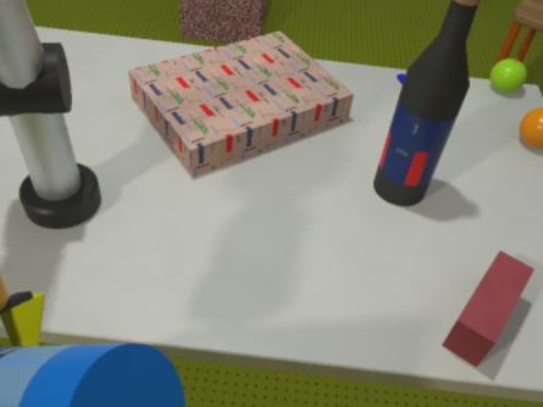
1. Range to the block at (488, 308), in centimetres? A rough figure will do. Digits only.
58
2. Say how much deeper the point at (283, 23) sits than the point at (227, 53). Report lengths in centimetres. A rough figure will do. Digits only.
152
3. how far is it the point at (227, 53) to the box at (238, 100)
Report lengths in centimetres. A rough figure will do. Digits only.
13
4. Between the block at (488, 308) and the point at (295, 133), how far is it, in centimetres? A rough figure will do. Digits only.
39
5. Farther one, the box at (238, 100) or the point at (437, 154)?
box at (238, 100)
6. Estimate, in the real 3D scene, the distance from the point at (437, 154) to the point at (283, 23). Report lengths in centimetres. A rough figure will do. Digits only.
188
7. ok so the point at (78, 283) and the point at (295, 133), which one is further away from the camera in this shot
point at (295, 133)
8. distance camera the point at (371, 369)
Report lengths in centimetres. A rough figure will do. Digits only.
58
